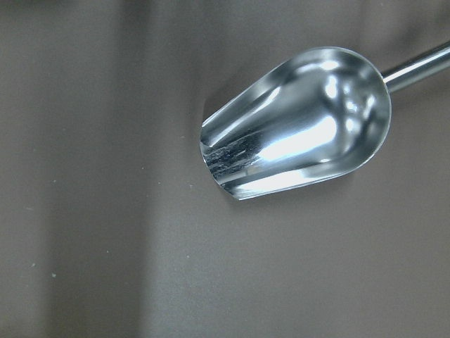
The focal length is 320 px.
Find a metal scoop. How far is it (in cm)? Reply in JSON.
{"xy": [311, 121], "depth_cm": 25.6}
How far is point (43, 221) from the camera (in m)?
0.277
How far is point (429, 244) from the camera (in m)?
0.295
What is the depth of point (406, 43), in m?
0.276
